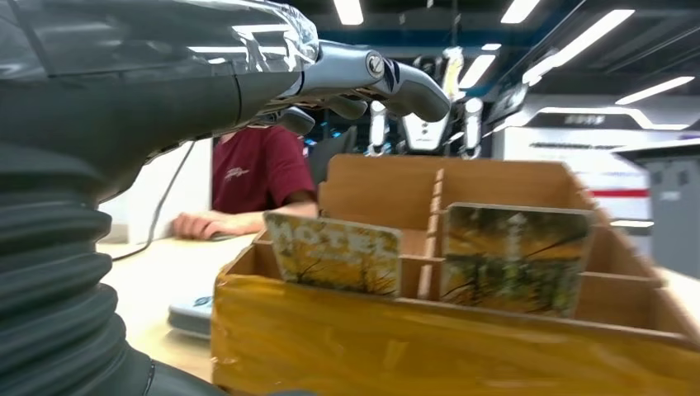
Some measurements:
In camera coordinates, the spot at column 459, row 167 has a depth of 25.4 centimetres.
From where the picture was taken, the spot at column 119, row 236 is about 51.6 centimetres away.
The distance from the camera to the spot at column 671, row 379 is 12.1 centimetres.
